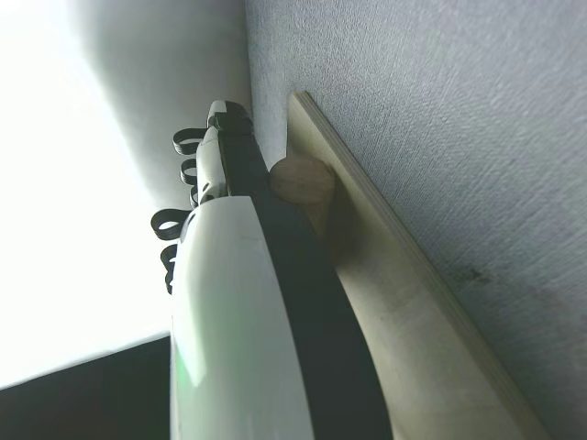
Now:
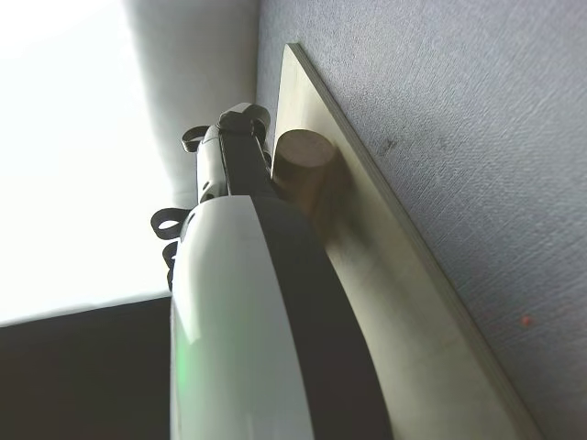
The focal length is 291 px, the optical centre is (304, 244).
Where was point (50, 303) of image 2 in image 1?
[67, 354]
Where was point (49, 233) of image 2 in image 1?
[51, 295]
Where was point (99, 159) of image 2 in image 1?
[89, 219]
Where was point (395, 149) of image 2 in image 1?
[484, 287]
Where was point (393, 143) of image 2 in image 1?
[479, 277]
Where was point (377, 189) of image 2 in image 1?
[456, 333]
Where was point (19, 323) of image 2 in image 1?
[39, 376]
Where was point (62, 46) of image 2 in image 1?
[23, 111]
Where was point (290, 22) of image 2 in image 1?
[292, 62]
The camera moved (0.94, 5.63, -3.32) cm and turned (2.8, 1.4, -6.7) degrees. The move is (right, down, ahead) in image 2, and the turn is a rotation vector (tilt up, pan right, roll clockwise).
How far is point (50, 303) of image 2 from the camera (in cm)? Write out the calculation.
Match in image 1: (67, 354)
Lens distortion: too large to triangulate
Depth ≈ 47.8 cm
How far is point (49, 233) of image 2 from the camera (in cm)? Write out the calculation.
Match in image 1: (51, 295)
Lens distortion: too large to triangulate
Depth ≈ 36.3 cm
